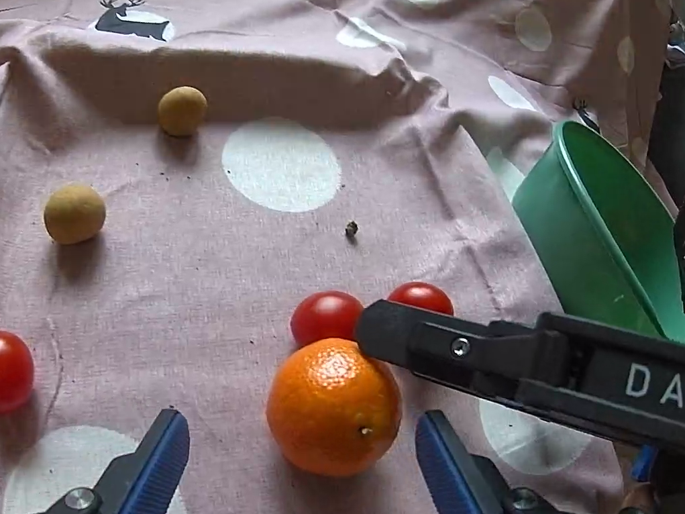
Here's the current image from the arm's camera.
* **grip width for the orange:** 0.043 meters
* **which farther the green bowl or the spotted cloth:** the spotted cloth
